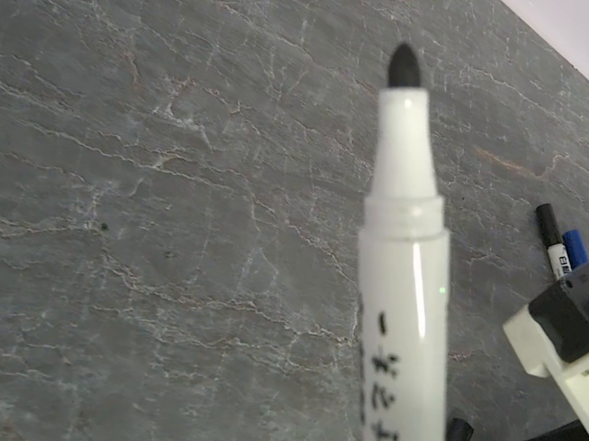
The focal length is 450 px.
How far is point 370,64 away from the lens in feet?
1.131

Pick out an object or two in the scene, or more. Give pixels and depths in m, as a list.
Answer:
- uncapped pen [405,282]: 0.061 m

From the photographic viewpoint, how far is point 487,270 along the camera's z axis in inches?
12.43

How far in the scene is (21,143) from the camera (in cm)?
24.8

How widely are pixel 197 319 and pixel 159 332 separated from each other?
1.8cm

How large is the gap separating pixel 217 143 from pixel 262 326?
0.103 meters

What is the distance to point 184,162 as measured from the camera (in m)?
0.271

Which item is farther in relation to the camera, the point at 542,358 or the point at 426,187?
the point at 542,358

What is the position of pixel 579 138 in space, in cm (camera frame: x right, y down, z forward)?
(28.9, -7.8, 41.2)

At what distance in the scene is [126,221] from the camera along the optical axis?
0.251 meters

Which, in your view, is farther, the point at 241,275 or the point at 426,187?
the point at 241,275

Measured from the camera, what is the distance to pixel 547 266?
337 millimetres

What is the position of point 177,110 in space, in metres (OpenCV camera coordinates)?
(-0.063, -0.059, 0.280)

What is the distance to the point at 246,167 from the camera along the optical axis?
282mm

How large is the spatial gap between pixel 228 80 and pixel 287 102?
0.038m

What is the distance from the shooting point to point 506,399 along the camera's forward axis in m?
0.284

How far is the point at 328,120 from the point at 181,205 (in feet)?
0.373

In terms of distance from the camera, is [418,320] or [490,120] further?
[490,120]
